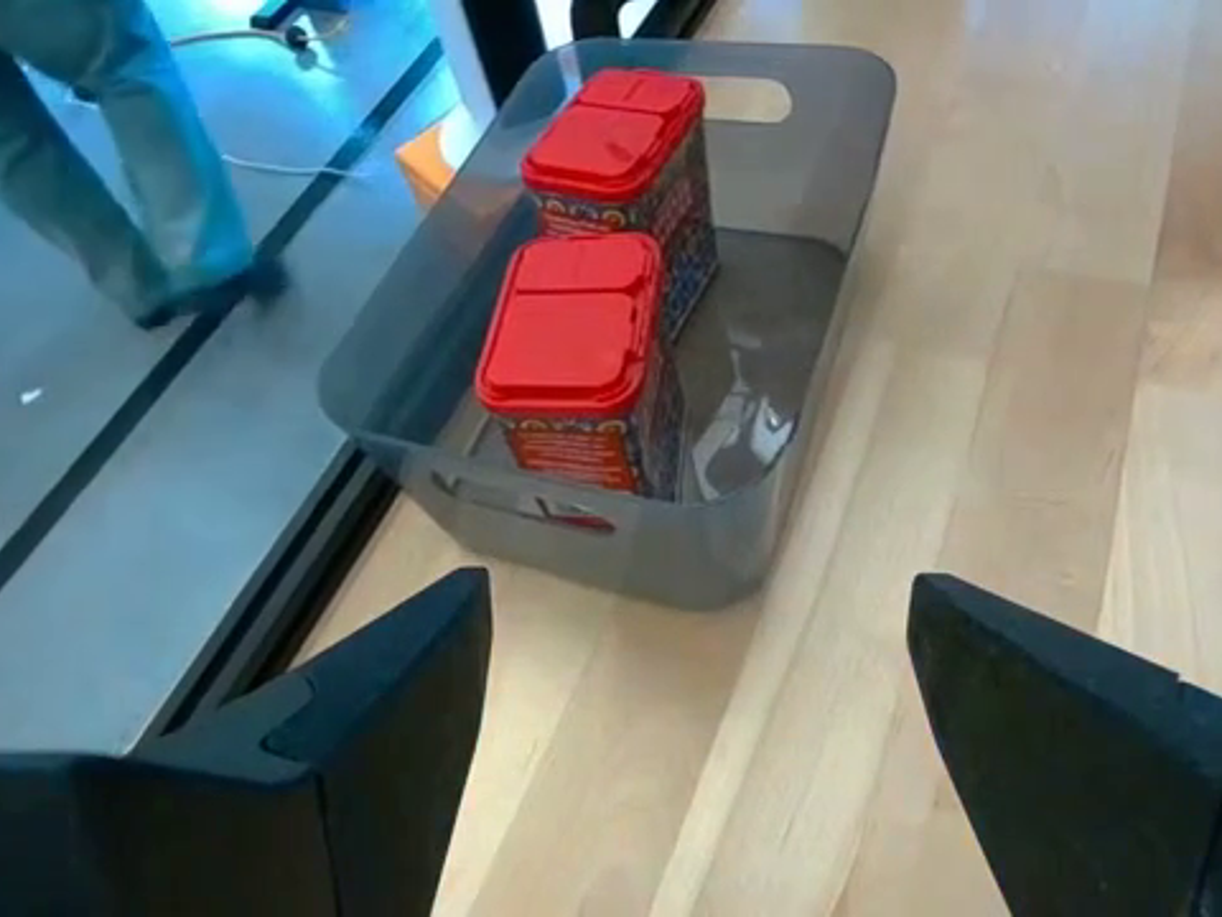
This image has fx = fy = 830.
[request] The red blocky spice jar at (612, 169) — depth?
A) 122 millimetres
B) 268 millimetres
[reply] B
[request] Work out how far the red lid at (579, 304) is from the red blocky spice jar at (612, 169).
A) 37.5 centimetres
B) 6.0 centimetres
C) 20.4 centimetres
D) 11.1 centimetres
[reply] B
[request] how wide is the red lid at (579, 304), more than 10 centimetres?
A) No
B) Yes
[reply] A
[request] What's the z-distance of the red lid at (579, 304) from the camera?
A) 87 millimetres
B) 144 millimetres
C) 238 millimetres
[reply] C
